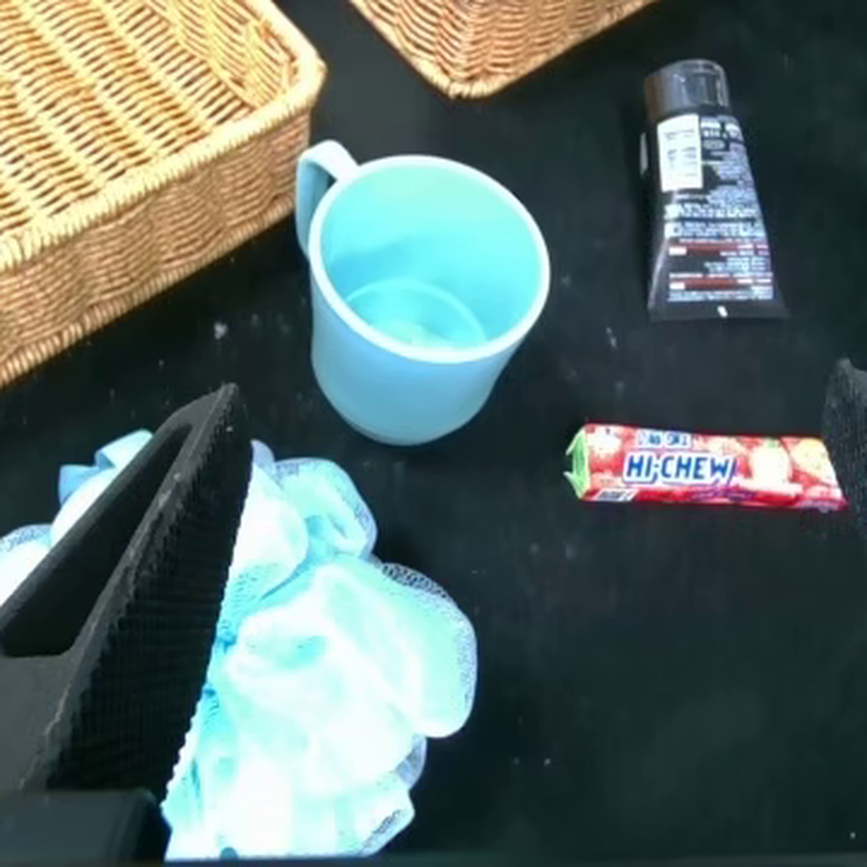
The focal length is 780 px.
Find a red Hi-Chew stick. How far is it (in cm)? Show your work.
Pixel: (706, 470)
Edges: (703, 503), (706, 433)
Size in pixels = √((706 − 703)² + (503 − 433)²) = 70 px
True size ≈ 3.0 cm
Distance = focal length × true size / size in pixels = 780 × 3.0 / 70 = 33.4 cm
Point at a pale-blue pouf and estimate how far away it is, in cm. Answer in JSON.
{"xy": [297, 675], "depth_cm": 19.5}
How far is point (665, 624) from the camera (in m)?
0.32
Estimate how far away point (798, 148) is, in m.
0.45
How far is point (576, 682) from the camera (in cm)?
29.9
